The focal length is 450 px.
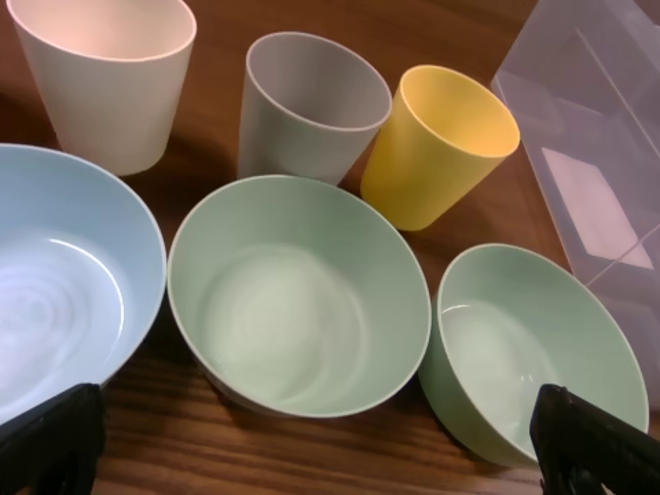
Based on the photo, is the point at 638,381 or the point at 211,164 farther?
the point at 211,164

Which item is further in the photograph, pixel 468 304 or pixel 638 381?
pixel 468 304

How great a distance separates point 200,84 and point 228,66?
0.035 metres

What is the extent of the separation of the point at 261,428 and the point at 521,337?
16.6cm

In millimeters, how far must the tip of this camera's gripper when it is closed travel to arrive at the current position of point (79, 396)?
48

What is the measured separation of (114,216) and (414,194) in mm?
162

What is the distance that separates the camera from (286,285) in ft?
0.792

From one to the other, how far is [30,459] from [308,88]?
231 millimetres

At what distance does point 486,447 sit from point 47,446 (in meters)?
0.185

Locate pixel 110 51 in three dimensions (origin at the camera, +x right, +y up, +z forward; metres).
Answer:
(-0.120, 0.107, 0.240)

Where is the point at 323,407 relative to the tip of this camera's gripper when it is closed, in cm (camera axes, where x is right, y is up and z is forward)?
(0.0, -4.0, 11.1)

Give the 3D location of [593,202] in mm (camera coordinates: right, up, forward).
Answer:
(187, 32, 319)

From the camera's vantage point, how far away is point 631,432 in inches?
2.81

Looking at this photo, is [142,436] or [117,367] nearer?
[117,367]

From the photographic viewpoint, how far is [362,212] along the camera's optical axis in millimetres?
235

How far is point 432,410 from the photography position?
9.05 inches

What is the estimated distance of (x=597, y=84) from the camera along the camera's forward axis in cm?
32.8

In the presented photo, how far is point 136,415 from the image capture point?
0.604 feet

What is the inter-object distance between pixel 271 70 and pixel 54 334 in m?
0.168

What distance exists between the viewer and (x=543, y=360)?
0.265 m

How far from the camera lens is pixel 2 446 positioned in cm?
6.6

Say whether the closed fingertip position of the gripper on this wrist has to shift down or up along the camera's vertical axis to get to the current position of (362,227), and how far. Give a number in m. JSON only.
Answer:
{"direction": "up", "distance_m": 0.045}

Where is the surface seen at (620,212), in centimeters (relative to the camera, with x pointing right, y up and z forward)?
(19.0, 2.3, 29.3)

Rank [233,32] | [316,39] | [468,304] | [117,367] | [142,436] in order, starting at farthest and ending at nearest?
[233,32] > [468,304] > [316,39] > [142,436] > [117,367]

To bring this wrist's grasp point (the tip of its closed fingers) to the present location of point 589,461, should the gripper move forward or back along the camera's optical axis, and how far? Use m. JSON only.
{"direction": "back", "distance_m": 0.018}

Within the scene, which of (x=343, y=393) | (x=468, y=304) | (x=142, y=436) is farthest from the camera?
(x=468, y=304)

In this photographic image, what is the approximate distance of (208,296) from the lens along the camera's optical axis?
0.723 feet
